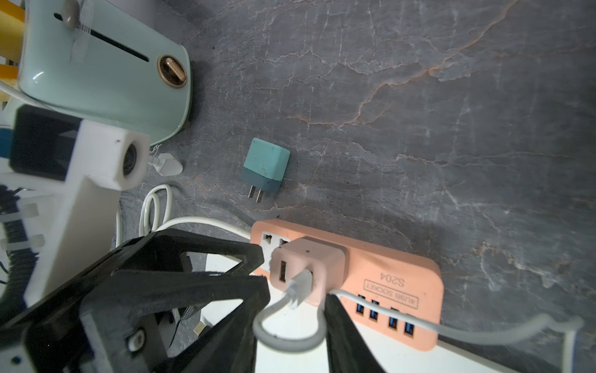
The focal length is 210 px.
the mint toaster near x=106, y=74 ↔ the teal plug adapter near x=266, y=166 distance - 203 mm
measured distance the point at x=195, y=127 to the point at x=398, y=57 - 282 mm
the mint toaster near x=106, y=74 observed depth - 229 mm
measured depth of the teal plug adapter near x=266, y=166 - 211 mm
